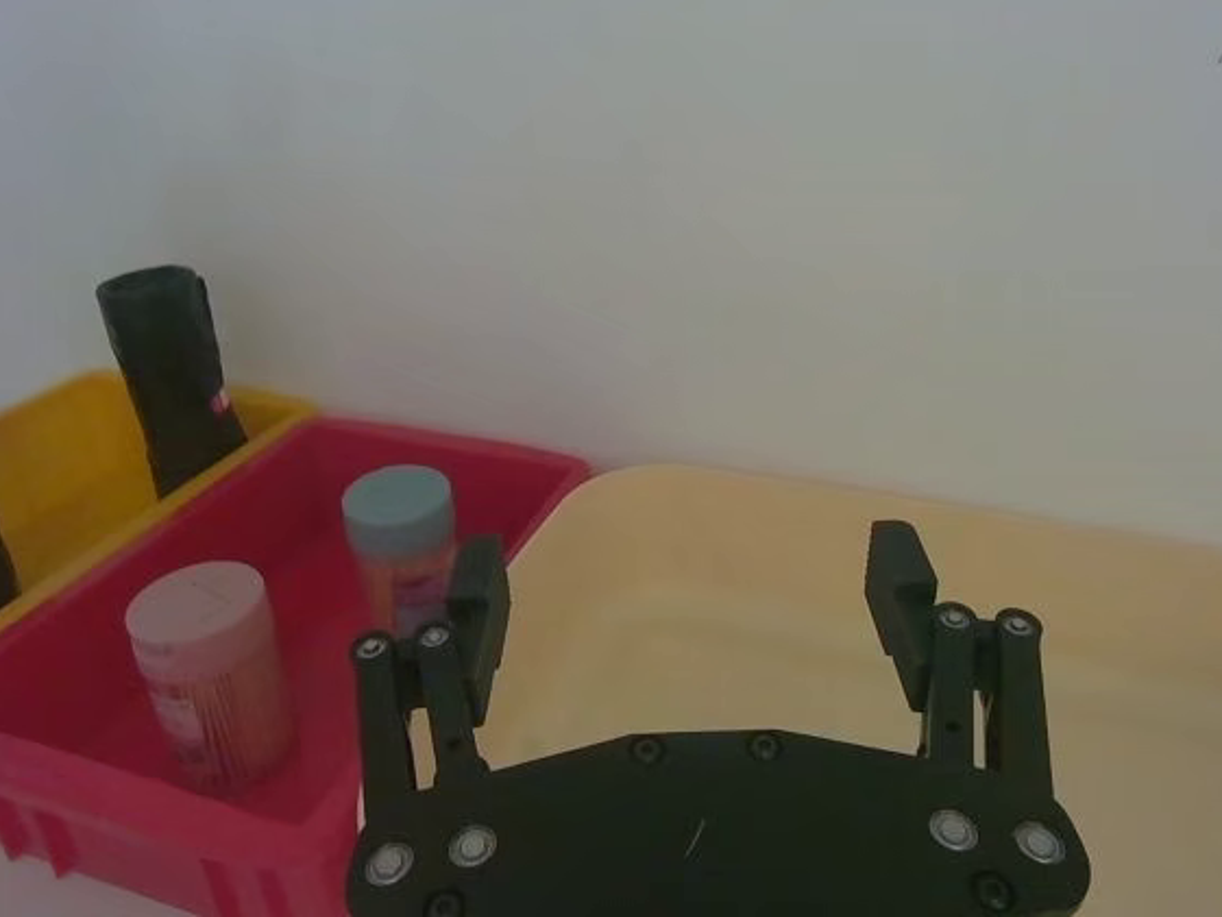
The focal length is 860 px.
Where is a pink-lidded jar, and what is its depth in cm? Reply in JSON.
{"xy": [201, 628], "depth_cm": 31.6}
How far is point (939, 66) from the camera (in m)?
0.328
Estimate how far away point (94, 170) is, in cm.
50.8
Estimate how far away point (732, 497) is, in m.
0.426
